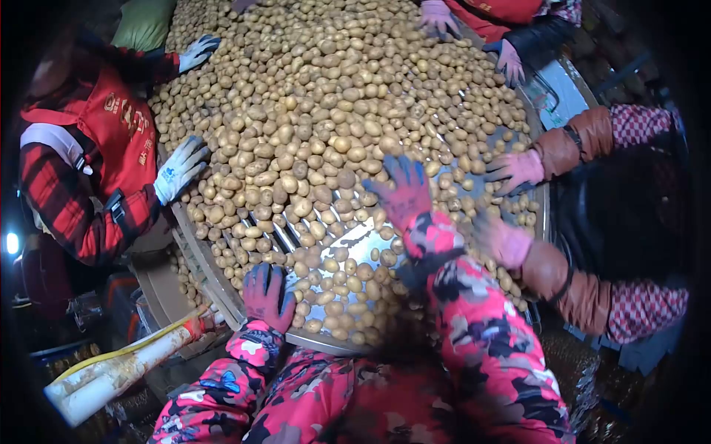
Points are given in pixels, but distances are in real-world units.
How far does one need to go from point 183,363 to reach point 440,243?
88.9 cm

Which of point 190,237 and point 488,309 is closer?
point 488,309

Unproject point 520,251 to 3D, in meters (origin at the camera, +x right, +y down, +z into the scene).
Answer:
(0.364, 0.056, 0.387)

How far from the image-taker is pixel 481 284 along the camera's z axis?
26.0cm

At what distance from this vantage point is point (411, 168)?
42.0cm

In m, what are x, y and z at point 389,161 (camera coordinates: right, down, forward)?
(0.075, -0.120, 0.419)

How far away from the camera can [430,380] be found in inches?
9.91

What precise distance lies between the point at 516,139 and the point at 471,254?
1.196 ft

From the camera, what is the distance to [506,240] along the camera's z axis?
0.400 metres

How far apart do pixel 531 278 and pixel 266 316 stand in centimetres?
53.6

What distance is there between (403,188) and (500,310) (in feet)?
0.892

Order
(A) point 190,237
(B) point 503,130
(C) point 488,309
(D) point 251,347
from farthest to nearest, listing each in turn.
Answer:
1. (B) point 503,130
2. (A) point 190,237
3. (D) point 251,347
4. (C) point 488,309

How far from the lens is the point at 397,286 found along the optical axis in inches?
17.16

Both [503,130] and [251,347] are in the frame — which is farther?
[503,130]

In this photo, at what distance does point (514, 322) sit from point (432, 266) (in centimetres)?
16.1

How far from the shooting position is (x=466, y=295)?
265 mm

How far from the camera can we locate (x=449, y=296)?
0.952ft

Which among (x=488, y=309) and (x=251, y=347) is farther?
(x=251, y=347)

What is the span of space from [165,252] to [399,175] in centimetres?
84.7

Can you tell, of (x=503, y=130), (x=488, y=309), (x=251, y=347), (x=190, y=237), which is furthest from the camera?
(x=503, y=130)

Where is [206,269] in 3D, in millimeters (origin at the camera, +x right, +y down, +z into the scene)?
(-323, 101, 433)

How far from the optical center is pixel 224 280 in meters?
0.453

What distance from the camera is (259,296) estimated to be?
0.412 metres
